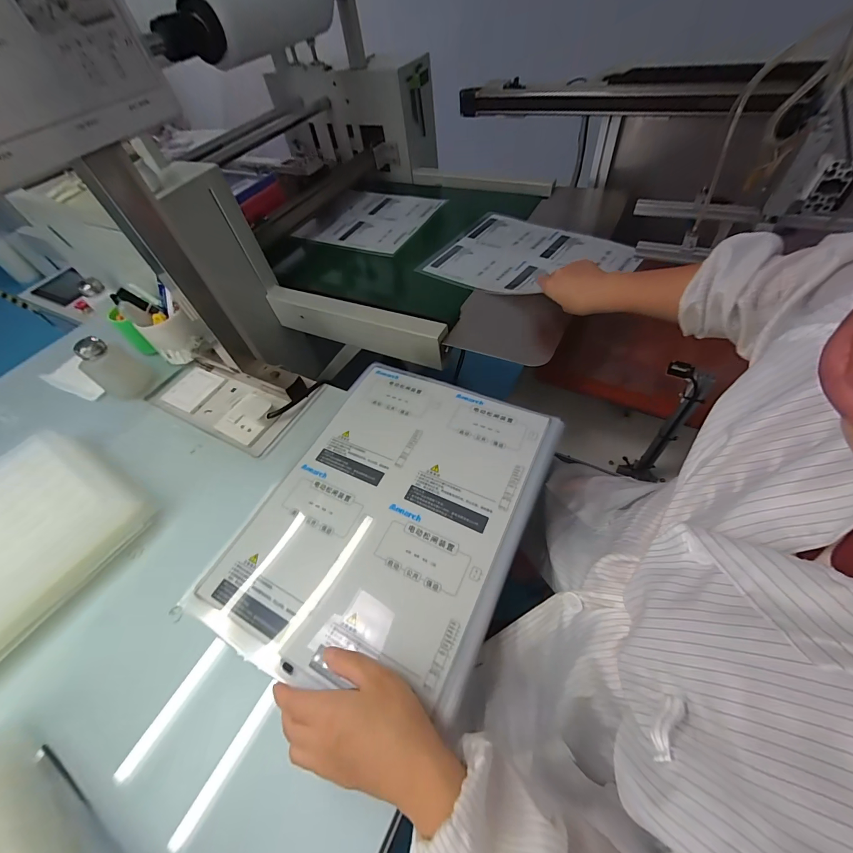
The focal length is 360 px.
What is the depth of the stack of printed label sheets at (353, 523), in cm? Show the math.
Opposite edges: (425, 377), (307, 687)
Actual span ≈ 39.3 cm
Span in pixels = √((425 - 307)² + (687 - 377)²) = 332 px
Distance from the camera = focal length × actual span / span in pixels = 360 × 39.3 / 332 = 42.6 cm
